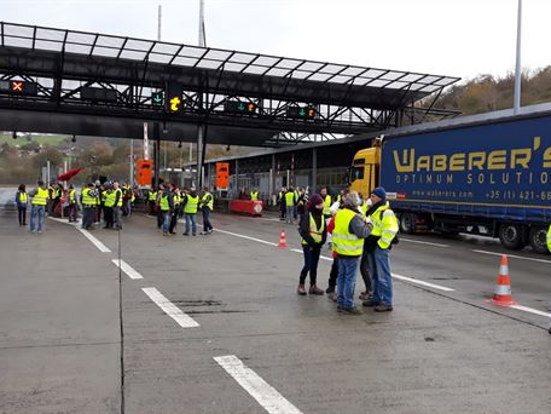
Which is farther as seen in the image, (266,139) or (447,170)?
(266,139)

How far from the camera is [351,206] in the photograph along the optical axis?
773 cm

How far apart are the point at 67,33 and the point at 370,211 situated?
21.8m

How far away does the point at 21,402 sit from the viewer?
442 cm

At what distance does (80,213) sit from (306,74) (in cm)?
1465

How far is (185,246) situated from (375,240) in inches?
352

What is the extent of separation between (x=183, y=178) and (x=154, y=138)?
805 centimetres

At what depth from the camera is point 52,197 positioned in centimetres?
2958

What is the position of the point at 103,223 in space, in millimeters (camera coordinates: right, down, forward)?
(-7159, 678, 24311)

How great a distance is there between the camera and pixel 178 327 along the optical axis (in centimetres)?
682

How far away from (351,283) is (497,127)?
1084cm

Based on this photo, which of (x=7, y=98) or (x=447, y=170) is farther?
(x=7, y=98)

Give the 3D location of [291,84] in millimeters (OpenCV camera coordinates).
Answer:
(957, -7178, 34118)

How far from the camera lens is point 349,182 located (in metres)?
24.7

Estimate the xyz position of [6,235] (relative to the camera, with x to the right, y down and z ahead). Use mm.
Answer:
(-8536, 902, 18588)

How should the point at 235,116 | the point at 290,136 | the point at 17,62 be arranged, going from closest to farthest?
the point at 17,62 → the point at 235,116 → the point at 290,136

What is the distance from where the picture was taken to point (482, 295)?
29.8 feet

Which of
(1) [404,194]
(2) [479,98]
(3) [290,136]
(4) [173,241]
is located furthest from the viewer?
(2) [479,98]

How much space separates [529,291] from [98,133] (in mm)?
35110

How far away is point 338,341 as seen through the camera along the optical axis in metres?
6.23

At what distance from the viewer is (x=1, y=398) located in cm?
449

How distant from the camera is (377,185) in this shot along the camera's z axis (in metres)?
22.6

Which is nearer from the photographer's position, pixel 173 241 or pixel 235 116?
pixel 173 241
